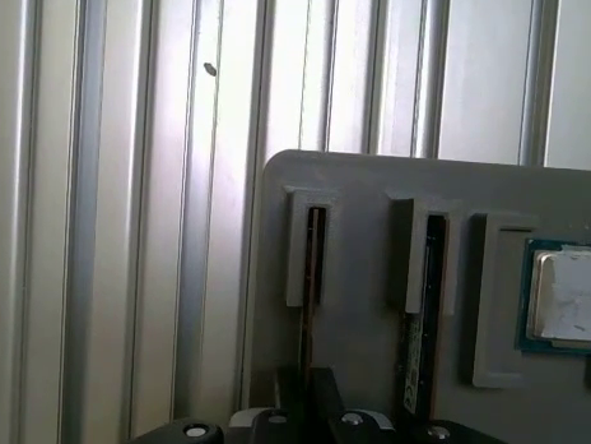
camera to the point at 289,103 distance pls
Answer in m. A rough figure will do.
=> around 0.18 m
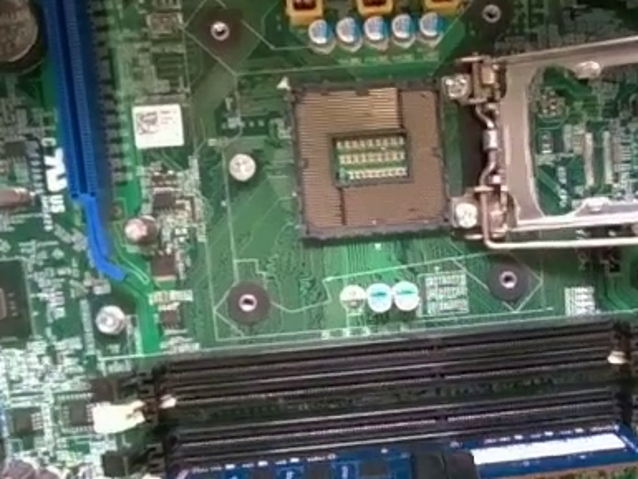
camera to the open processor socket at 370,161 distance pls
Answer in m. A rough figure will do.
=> around 0.18 m
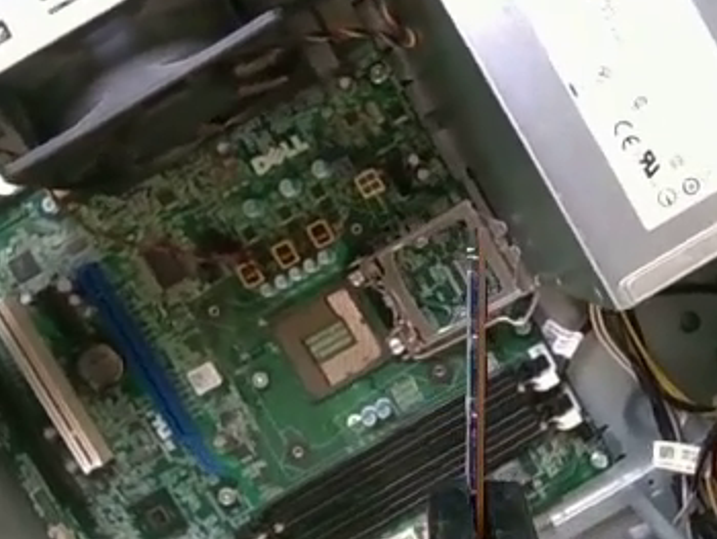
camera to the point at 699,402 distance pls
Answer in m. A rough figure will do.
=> around 0.37 m
